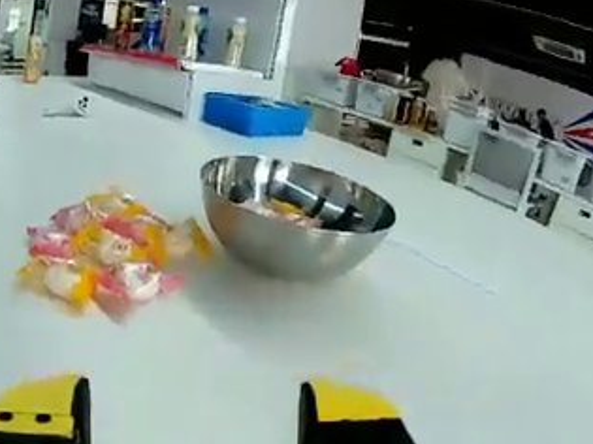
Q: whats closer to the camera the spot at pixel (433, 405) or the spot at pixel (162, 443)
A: the spot at pixel (162, 443)
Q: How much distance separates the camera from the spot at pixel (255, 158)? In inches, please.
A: 18.0 inches
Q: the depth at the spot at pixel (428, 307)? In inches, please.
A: 16.7 inches
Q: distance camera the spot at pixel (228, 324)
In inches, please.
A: 12.4 inches
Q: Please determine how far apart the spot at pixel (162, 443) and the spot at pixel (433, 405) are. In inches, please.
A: 8.0 inches
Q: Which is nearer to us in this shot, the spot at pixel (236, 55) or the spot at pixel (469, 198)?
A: the spot at pixel (469, 198)
